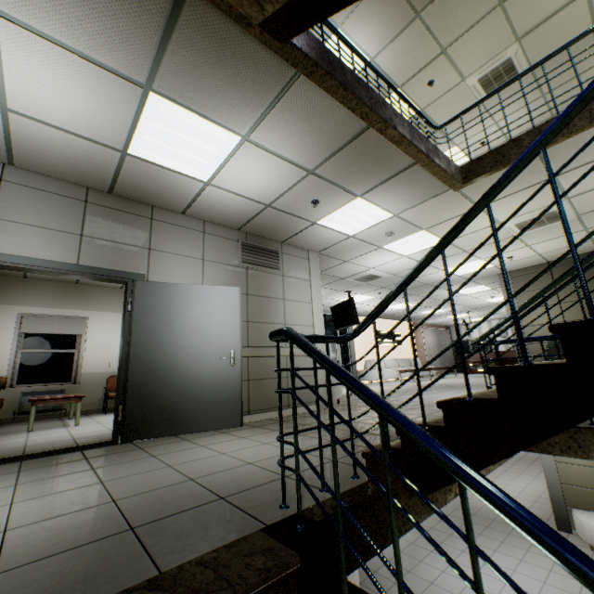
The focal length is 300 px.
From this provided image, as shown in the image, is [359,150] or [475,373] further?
[475,373]

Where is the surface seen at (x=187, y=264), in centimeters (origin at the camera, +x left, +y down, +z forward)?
(173, -50, 467)

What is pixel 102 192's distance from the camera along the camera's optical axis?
13.5 feet

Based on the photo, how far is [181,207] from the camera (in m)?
4.59

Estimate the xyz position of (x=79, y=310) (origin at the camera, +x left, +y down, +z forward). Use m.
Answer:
(5.69, 0.35, 7.77)

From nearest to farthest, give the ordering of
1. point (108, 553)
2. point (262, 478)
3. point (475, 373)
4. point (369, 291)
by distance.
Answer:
point (108, 553), point (262, 478), point (369, 291), point (475, 373)

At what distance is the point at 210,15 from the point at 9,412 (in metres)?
8.54

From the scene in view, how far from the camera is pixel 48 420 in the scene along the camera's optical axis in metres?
6.41

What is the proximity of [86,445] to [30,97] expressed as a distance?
367 cm

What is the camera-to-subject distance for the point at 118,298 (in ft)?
27.6

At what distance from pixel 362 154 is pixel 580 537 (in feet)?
33.5

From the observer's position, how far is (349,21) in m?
5.36

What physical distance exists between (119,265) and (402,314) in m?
13.8

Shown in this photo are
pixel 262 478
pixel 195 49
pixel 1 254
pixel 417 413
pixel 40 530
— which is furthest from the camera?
pixel 417 413

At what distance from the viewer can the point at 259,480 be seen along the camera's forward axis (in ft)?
6.93

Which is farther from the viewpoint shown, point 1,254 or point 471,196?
point 471,196

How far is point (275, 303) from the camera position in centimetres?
562

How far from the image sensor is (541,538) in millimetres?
750

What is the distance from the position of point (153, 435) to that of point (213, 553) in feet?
9.44

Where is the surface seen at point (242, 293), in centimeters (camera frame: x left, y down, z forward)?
(95, -6, 521)

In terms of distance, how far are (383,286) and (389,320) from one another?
770cm

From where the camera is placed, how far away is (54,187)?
377cm

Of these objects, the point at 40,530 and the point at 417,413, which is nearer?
the point at 40,530
